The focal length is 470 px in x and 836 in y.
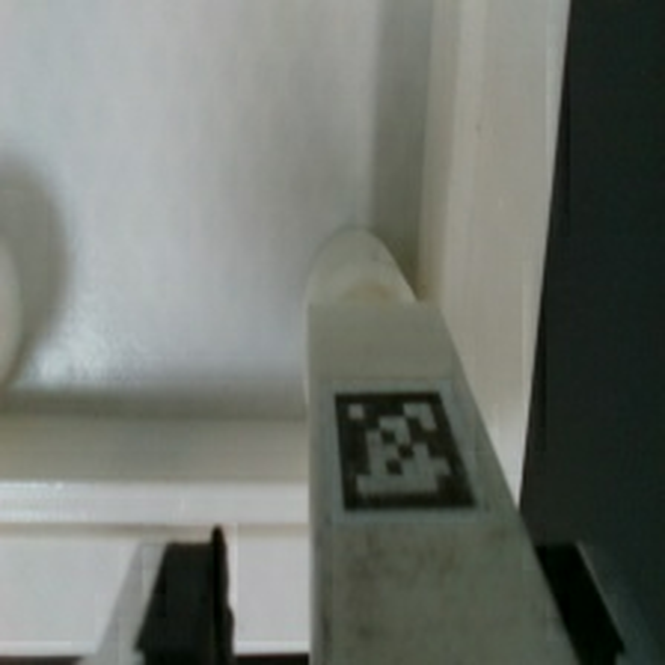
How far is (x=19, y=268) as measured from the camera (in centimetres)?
13.3

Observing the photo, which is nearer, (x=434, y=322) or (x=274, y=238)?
(x=434, y=322)

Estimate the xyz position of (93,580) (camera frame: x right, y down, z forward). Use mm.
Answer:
(-65, 38, 126)

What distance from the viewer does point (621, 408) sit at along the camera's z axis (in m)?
0.162

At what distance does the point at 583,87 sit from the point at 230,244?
0.110 meters

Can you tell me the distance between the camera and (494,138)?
11.5cm

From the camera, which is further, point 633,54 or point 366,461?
point 633,54

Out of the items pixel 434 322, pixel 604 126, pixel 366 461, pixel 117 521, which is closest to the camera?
pixel 366 461

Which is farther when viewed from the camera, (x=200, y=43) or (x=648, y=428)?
(x=648, y=428)

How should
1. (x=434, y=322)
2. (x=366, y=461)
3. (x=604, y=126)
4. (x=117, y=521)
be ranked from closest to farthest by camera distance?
1. (x=366, y=461)
2. (x=434, y=322)
3. (x=117, y=521)
4. (x=604, y=126)

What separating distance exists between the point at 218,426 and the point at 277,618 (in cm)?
3.7

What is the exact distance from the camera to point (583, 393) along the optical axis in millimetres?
160

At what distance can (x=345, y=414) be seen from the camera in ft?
0.256

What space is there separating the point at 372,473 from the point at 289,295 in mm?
78

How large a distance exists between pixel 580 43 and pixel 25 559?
17.6 centimetres

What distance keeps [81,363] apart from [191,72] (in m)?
0.058

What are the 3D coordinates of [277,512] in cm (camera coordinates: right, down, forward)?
(-1.6, 2.8, 12.7)

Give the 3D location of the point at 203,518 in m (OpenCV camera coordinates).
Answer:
(-0.036, 0.029, 0.126)

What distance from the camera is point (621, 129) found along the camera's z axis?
0.147m

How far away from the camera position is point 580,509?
0.167 metres

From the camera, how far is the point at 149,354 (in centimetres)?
14.0

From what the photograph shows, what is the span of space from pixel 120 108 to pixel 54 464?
0.188 feet

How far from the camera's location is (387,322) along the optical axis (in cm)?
10.1
